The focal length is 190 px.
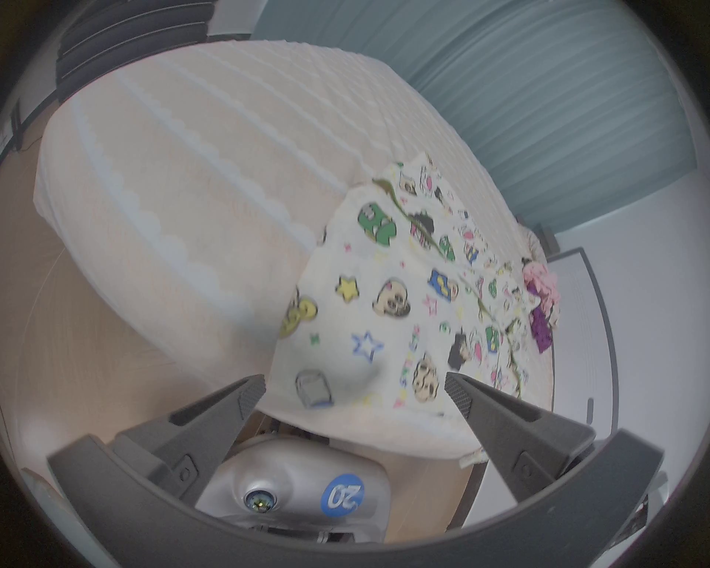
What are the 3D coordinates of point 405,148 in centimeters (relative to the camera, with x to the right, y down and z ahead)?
(10.4, -27.3, 33.2)

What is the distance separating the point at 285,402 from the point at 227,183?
6.76 inches

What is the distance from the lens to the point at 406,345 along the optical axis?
0.562ft

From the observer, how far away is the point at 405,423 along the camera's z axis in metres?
0.162

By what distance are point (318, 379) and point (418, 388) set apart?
10.6 cm

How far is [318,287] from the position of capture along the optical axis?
0.144m

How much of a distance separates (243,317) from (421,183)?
1.070 ft

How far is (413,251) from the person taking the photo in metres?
0.223

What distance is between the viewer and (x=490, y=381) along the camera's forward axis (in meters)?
0.266

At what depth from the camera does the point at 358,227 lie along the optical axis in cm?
18.4

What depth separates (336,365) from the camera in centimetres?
13.3

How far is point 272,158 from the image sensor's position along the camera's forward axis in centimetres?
15.6

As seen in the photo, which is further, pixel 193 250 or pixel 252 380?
pixel 193 250

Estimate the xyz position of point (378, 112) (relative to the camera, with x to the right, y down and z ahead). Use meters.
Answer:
(0.050, -0.364, 0.323)

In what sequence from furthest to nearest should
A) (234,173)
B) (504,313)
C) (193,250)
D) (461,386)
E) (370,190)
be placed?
(504,313) → (370,190) → (234,173) → (193,250) → (461,386)

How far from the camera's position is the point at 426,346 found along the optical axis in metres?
0.186

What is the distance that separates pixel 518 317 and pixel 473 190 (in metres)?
0.439

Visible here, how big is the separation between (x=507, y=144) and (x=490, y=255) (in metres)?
1.370

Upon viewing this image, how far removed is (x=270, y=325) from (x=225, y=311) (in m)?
0.031

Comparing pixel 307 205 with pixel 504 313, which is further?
pixel 504 313

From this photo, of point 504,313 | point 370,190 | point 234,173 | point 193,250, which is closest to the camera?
point 193,250

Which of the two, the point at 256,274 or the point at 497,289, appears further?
the point at 497,289

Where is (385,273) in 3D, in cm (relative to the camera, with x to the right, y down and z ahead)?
(3.1, -1.0, 18.7)
